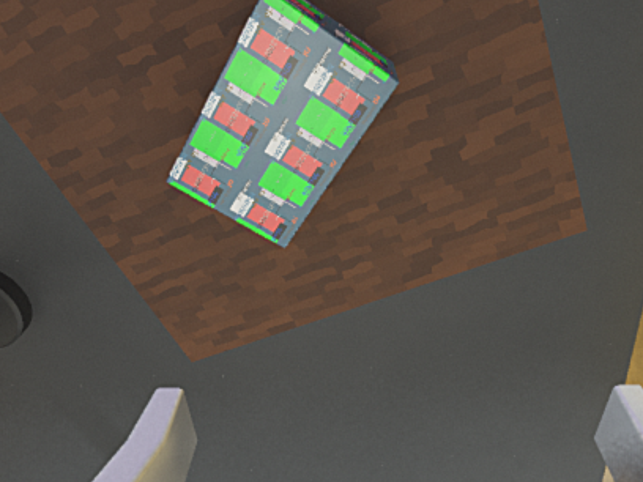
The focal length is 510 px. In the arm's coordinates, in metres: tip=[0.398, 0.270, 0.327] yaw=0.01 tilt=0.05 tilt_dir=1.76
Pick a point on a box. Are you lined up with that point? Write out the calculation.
Box: pixel (282, 115)
Where the gripper would land: (371, 109)
Error right in the image ≈ -0.059 m
Error up in the image ≈ 0.015 m
Image right, in the arm's axes = (cos(yaw), sin(yaw)) = (cos(0.01), sin(0.01)) = (1.000, 0.010)
Image up, in the arm's axes = (-sin(yaw), cos(yaw)) = (-0.010, 1.000)
Move = error right · image right + error up · image up = -0.059 · (1.000, 0.010) + 0.015 · (-0.010, 1.000) = (-0.059, 0.014) m
Target = tip + move = (0.398, 0.270) + (-0.059, 0.014) = (0.339, 0.284) m
Length of the move = √((-0.059)² + 0.014²) = 0.061 m
Lined up (within 0.02 m)? 0.061 ≥ 0.02, so no
